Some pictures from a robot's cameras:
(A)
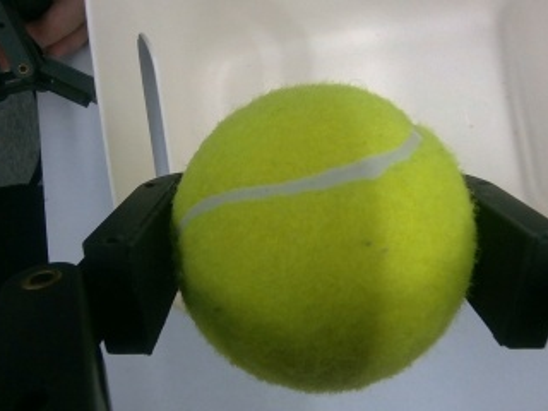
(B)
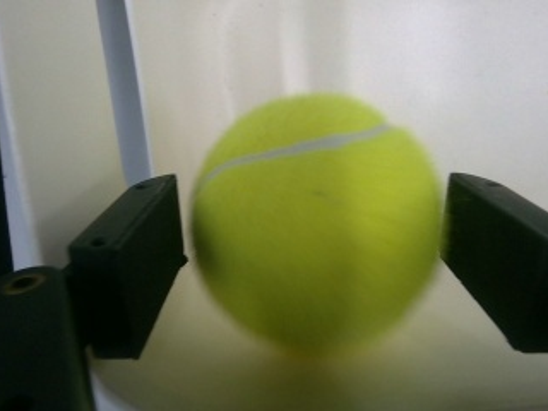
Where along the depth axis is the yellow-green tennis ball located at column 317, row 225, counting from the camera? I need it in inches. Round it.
I'd estimate 4 in.
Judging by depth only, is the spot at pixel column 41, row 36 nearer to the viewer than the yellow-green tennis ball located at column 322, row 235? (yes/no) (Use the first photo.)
No
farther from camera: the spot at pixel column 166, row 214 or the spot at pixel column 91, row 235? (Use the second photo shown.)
The more distant is the spot at pixel column 166, row 214.
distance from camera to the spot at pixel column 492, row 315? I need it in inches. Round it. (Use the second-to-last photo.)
The depth is 3 in.
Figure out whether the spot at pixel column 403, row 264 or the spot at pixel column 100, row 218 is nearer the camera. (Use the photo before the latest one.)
Looks like the spot at pixel column 403, row 264.
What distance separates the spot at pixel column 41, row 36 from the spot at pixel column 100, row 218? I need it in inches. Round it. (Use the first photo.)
roughly 5 in
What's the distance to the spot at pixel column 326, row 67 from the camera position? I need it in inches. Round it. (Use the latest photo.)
It's about 8 in away.
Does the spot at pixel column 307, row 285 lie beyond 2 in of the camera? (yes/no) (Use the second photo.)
Yes
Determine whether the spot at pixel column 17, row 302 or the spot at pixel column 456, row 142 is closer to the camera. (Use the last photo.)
The spot at pixel column 17, row 302 is the nearer one.
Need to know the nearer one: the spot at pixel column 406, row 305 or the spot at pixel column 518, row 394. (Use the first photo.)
The spot at pixel column 406, row 305 is in front.
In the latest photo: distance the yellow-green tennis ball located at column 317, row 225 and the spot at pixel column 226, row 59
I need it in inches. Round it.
I get 6 in.
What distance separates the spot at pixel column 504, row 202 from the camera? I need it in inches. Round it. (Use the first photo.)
Somewhere near 3 in.
